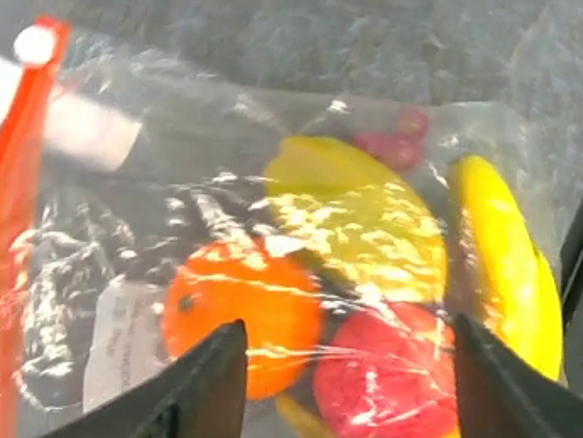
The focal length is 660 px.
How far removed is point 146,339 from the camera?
0.35m

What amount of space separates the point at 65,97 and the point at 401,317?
0.680ft

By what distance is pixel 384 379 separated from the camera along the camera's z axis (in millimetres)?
268

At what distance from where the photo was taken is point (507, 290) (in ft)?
0.92

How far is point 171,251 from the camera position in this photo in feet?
1.17

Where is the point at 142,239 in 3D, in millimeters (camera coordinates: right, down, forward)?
(-78, 11, 360)

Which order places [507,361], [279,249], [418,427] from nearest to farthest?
[507,361]
[418,427]
[279,249]

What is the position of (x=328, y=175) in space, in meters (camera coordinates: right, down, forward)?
(0.017, -0.019, 0.298)

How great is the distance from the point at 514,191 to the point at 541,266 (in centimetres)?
9.2

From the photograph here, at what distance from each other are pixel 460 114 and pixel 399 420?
193mm

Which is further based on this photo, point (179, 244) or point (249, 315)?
point (179, 244)

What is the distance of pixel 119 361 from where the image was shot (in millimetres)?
348

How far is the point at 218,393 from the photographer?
12.2 cm

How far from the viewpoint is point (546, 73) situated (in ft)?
1.28

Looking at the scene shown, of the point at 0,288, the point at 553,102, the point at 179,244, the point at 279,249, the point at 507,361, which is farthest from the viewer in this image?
the point at 553,102

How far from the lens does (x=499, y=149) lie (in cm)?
38.0

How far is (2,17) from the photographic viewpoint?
375 millimetres

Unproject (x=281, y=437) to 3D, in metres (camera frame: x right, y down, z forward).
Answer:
(-0.005, 0.116, 0.348)

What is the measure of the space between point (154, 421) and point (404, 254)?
0.681 ft

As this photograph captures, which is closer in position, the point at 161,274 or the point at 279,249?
the point at 279,249

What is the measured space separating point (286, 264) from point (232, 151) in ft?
0.34

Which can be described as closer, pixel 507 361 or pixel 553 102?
pixel 507 361

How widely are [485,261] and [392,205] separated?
48 millimetres
